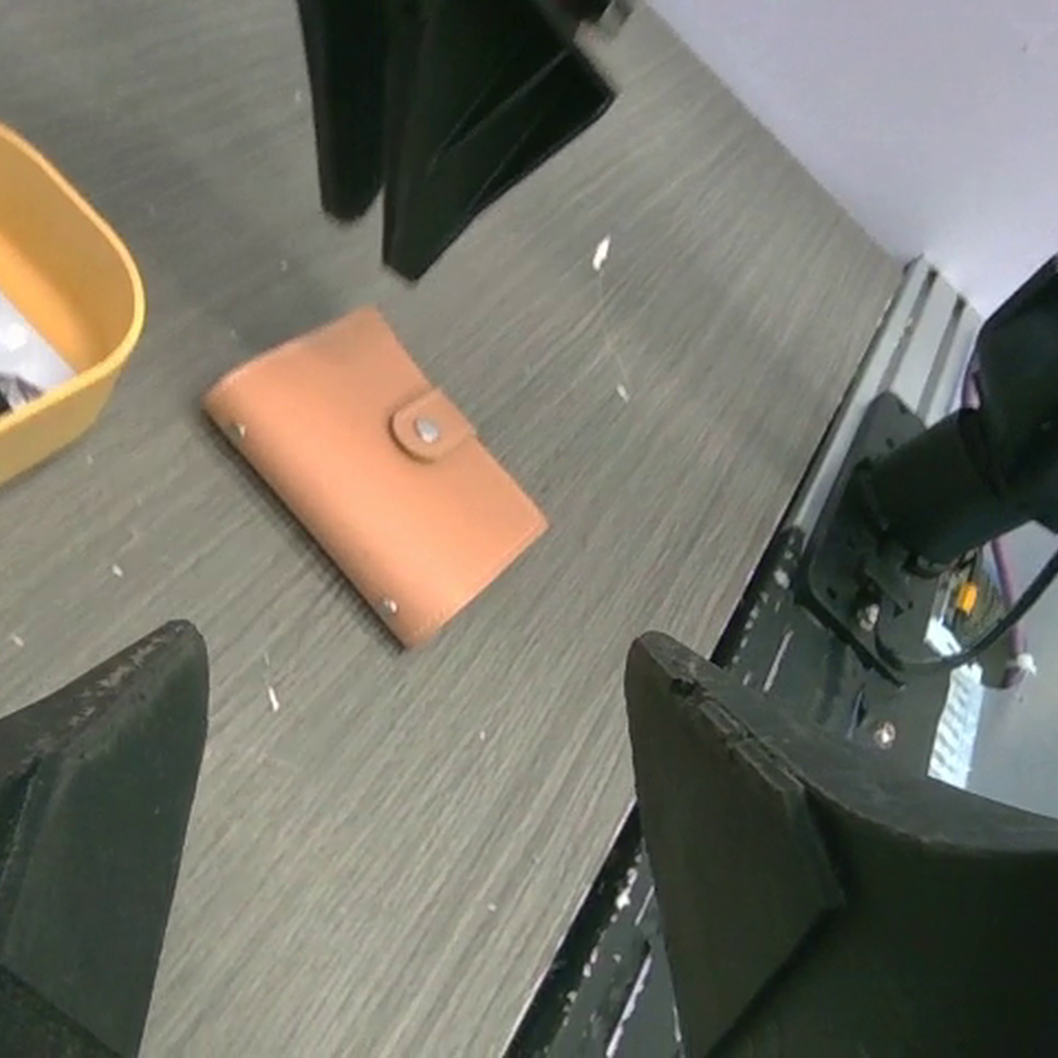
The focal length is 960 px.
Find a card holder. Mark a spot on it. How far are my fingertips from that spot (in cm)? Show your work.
Where the fingertips would meet: at (413, 649), depth ~ 14.9 cm
Card holder: at (355, 439), depth ~ 31.0 cm
Ahead = object depth - fingertip depth = 31.0 - 14.9 = 16.1 cm
Right of the fingertips ~ -2.1 cm
Down from the fingertips ~ -4.9 cm
Distance = sqrt(ahead**2 + right**2 + down**2) = sqrt(16.1**2 + (-2.1)**2 + (-4.9)**2) = 17.0 cm
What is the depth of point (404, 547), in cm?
30.0
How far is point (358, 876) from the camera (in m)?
0.265
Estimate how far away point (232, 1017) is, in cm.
23.3
